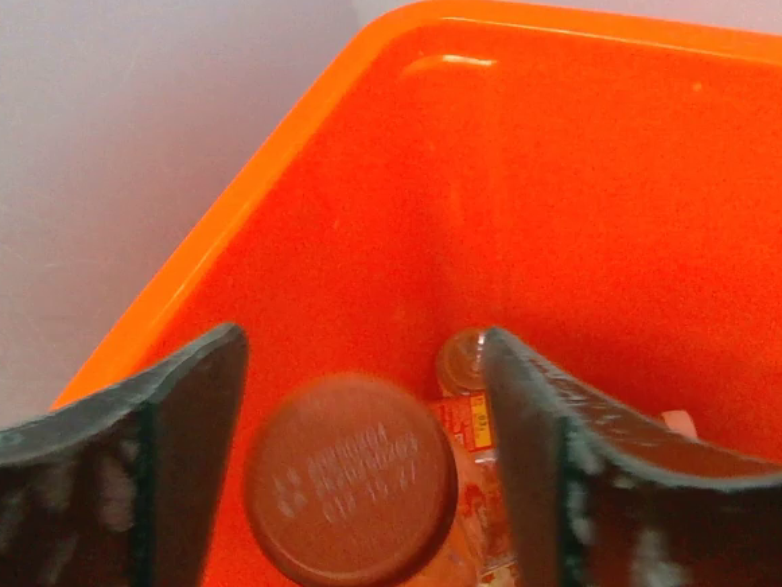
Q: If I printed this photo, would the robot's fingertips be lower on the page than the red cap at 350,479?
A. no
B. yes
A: A. no
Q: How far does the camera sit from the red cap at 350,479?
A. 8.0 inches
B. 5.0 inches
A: B. 5.0 inches
